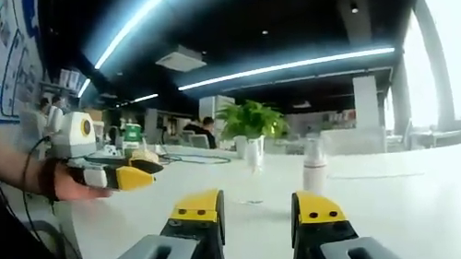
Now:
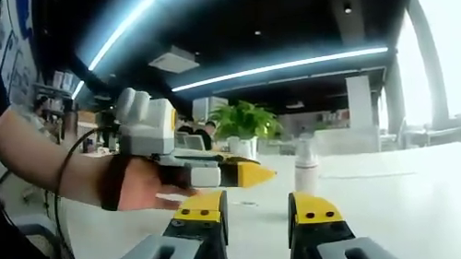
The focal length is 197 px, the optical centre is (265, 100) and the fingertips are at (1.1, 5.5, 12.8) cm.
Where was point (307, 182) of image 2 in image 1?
[314, 182]
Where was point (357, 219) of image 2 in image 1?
[360, 219]
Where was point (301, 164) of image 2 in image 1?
[309, 163]
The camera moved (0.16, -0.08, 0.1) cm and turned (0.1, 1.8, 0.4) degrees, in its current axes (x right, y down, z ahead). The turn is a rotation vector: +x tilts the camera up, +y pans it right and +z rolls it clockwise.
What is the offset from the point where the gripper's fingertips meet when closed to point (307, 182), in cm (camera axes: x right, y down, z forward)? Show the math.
Match in image 1: (314, 182)
Lens distortion: small
With the camera's turn undone = (314, 182) rotated by (-0.1, -1.8, -0.4) degrees = (308, 181)
Shift in x = 308 - 307 = 1 px, too small to triangulate
Depth ≈ 26.2 cm
Right of the camera ≈ 6.1 cm
Down from the camera ≈ 11.9 cm
From the fingertips = (right, down, depth) - fingertips = (6.1, 11.9, 26.2) - (1.1, 5.5, 12.8) = (5.0, 6.4, 13.4) cm
Would the fingertips close on that exact spot? no
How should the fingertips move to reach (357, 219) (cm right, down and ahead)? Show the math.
Match in image 1: (360, 219)
Lens distortion: too large to triangulate
Depth ≈ 22.0 cm
Right of the camera ≈ 13.1 cm
Down from the camera ≈ 17.1 cm
From the fingertips = (right, down, depth) - fingertips = (13.1, 17.1, 22.0) - (1.1, 5.5, 12.8) = (12.0, 11.6, 9.2) cm
Would the fingertips close on that exact spot? no
